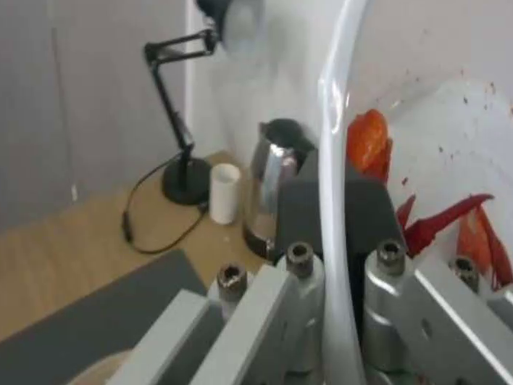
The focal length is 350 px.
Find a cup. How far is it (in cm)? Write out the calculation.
Pixel: (225, 176)
Edge pixels: (210, 193), (238, 194)
Size in the image = √((238 − 210)² + (194 − 193)²) = 28 px
Actual size ≈ 6.8 cm
Distance from the camera = focal length × actual size / size in the image = 350 × 6.8 / 28 = 85.0 cm
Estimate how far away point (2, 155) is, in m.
1.100
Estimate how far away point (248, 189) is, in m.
0.810
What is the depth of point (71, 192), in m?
1.245
